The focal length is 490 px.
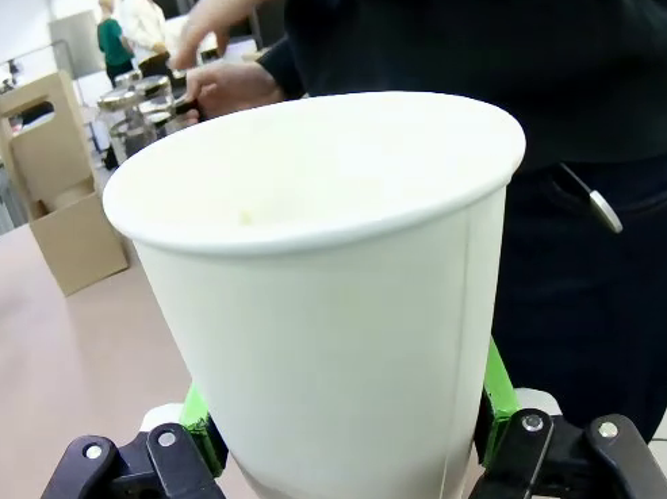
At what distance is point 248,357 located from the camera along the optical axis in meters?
0.078

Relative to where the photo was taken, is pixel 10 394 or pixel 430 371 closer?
pixel 430 371

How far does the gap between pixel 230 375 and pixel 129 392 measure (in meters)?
0.290

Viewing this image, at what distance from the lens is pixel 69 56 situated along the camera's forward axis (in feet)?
17.001

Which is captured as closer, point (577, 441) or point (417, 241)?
point (417, 241)

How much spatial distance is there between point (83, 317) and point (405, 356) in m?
0.440

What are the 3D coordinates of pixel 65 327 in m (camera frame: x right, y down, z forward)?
(-0.256, 0.077, 0.421)

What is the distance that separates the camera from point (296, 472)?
95 mm

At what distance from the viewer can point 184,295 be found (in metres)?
0.076

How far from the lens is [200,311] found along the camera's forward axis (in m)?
0.076

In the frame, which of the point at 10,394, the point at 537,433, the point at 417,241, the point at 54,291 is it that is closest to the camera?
the point at 417,241

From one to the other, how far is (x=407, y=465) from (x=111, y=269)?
0.482 metres

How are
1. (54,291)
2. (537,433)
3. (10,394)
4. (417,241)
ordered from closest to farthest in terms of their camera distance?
1. (417,241)
2. (537,433)
3. (10,394)
4. (54,291)

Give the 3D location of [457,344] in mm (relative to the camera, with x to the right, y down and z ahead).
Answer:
(22, 17, 84)

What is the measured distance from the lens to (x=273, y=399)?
8.3cm

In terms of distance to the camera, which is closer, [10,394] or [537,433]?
[537,433]

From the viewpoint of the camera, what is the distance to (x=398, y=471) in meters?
0.096

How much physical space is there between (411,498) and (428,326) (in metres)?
0.053

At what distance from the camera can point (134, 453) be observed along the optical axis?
9.9 cm

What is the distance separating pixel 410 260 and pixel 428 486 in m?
0.065

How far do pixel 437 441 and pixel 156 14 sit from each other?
4.448 m

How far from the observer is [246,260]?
66 mm

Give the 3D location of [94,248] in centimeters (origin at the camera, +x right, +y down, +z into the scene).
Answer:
(-25.4, 0.0, 48.2)
